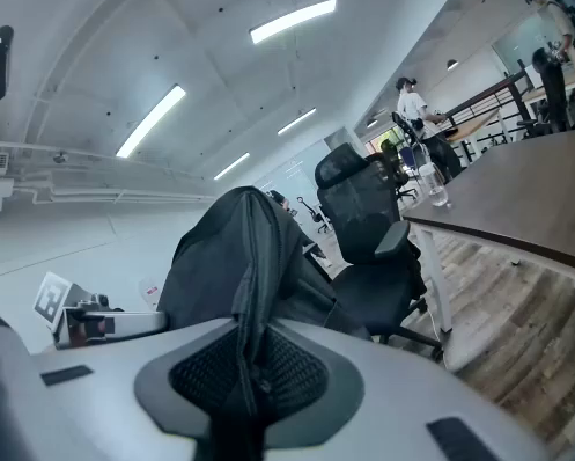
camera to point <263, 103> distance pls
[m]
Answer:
4.270 m
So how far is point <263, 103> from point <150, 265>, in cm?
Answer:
496.2 cm
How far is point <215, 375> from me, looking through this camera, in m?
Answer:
0.073 m
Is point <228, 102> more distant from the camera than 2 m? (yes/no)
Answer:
yes
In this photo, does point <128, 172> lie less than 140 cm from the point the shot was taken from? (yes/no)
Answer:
no
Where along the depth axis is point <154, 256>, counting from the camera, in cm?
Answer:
295.2 cm
